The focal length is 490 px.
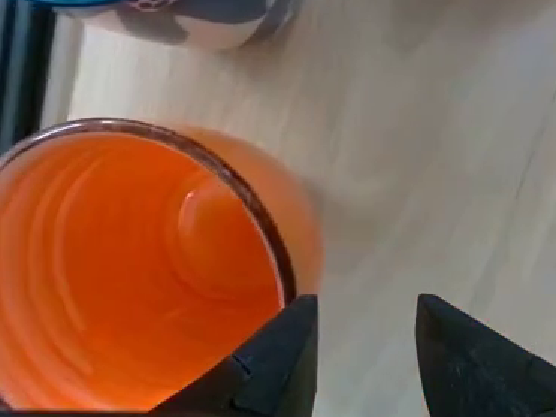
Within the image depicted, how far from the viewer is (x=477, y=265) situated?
19.6cm

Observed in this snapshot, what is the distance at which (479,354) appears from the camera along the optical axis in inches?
2.79

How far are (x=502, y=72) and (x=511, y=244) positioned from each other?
0.091 metres

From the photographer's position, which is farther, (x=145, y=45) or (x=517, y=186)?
(x=145, y=45)

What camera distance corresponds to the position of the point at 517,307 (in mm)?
236

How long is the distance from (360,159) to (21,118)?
179 millimetres

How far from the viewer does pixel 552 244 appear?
0.228m

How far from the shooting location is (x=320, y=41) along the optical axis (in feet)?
0.650

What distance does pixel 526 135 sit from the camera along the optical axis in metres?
0.185

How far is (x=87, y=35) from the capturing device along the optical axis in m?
0.220

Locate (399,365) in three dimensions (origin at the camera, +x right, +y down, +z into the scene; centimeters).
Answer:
(5.5, 7.0, 20.9)

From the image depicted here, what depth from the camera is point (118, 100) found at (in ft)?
0.725

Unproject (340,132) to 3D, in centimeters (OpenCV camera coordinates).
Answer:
(2.6, -3.1, 20.1)

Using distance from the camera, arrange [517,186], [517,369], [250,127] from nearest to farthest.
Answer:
[517,369] → [517,186] → [250,127]

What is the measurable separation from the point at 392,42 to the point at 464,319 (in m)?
0.137

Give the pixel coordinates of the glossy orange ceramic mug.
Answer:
[124,265]

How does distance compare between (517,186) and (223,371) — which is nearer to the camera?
(223,371)
